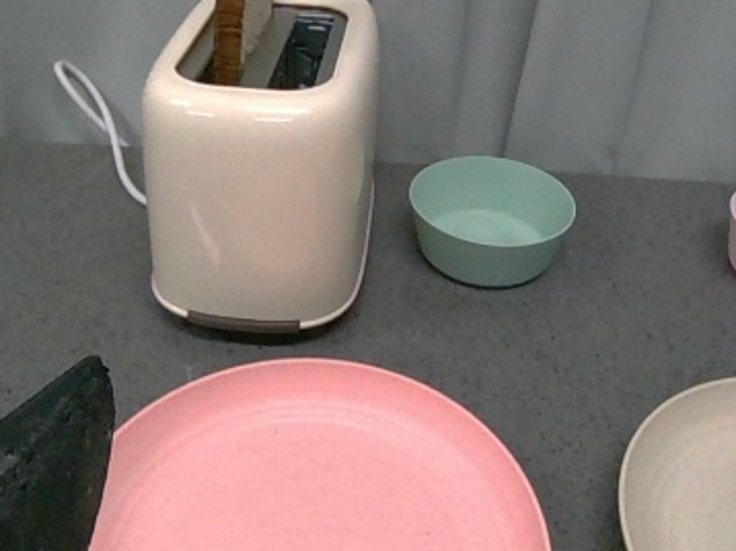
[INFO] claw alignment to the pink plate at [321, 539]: 3.5 cm to the left; 25.8 cm down
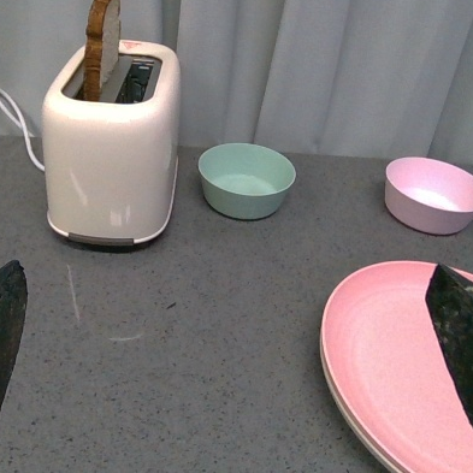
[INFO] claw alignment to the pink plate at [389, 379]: 16.3 cm to the right; 26.3 cm down
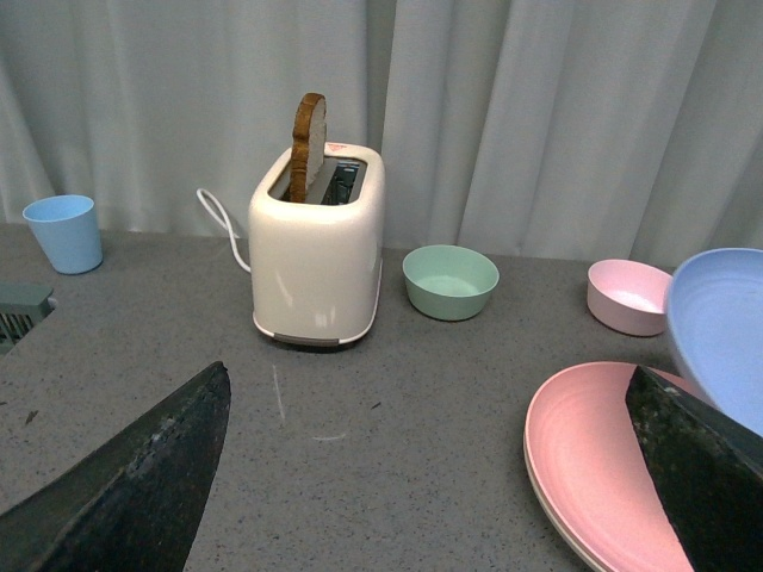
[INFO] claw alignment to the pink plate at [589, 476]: 16.4 cm to the right; 26.2 cm down
